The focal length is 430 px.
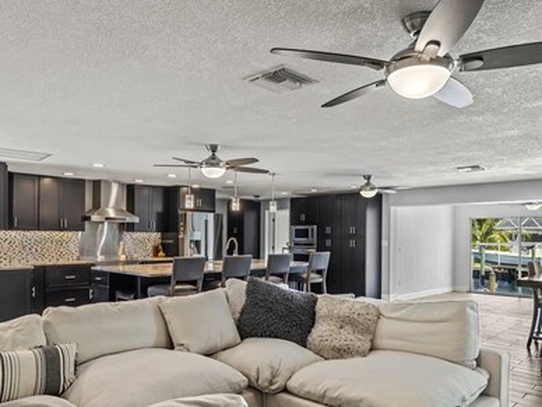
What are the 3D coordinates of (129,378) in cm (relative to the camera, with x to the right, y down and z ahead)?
(-74, 92, 217)

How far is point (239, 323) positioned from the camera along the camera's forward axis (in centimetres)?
319

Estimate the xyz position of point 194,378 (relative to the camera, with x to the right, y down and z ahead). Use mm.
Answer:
(-420, 964, 2295)

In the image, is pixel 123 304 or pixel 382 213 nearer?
pixel 123 304

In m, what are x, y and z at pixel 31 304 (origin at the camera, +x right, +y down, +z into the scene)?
(-3.56, 1.50, 6.23)

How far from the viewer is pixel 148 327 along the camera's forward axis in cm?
283

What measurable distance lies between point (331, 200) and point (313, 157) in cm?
432

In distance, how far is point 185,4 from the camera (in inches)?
72.3

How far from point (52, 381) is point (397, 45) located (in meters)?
2.45

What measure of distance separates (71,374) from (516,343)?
5.22m

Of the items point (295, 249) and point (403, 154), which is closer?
point (403, 154)

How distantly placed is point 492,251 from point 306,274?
609cm

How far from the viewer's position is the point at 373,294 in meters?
9.00

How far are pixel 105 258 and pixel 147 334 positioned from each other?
18.0 feet

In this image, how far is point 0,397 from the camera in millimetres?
1943

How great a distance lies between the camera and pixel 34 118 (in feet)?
11.7

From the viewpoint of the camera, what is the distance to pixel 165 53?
7.63ft

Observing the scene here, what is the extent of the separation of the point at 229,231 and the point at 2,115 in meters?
7.21

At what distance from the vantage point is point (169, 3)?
183 centimetres

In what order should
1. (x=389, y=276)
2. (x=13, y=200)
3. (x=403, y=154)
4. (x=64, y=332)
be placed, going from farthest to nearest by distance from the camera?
(x=389, y=276) > (x=13, y=200) > (x=403, y=154) > (x=64, y=332)

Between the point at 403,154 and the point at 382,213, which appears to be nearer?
the point at 403,154

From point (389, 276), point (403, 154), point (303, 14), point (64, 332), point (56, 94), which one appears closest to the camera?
point (303, 14)

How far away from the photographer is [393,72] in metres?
1.94
